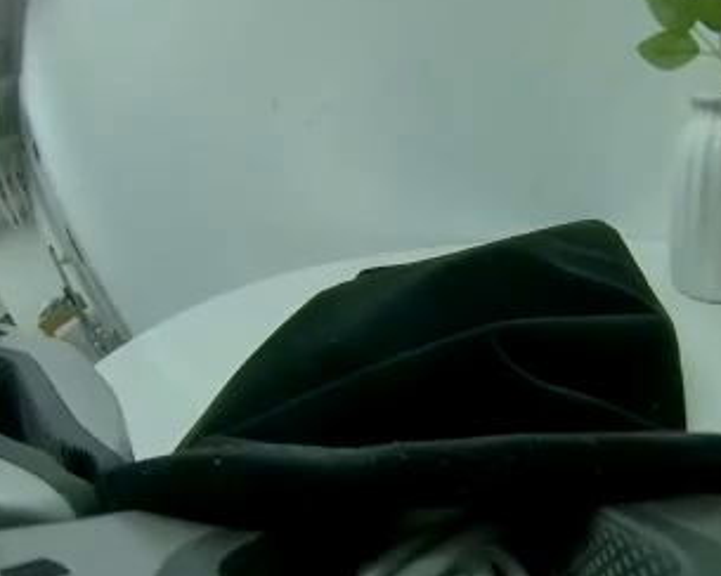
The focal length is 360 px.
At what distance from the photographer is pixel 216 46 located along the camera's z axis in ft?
1.558

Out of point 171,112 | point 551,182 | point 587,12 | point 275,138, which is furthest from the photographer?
point 171,112

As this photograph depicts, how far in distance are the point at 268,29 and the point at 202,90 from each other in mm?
199

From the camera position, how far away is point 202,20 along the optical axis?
0.465 meters

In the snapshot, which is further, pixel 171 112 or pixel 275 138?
pixel 171 112

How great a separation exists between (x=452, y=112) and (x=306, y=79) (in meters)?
0.200

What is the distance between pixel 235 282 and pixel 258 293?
224 mm

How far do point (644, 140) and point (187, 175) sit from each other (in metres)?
0.749

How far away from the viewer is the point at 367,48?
1.105 ft

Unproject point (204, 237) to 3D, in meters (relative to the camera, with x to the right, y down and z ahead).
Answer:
(-0.330, -0.105, 0.749)

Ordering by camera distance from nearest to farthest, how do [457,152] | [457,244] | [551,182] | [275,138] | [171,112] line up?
[551,182]
[457,152]
[457,244]
[275,138]
[171,112]

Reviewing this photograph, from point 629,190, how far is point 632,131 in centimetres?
5.1

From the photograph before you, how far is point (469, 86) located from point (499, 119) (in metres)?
0.043

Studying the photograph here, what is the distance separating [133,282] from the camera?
3.119 ft

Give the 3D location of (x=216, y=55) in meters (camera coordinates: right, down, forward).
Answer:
(-0.229, -0.344, 0.484)

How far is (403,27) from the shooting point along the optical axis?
11.86 inches

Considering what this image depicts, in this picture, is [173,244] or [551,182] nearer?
[551,182]

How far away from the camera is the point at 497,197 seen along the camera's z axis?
331mm

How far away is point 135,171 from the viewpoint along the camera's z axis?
2.788ft

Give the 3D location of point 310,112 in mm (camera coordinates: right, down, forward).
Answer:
(-68, -219, 429)

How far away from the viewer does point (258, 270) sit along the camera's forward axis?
2.208 ft

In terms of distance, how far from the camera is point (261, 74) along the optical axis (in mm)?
450

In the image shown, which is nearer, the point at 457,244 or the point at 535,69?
the point at 535,69
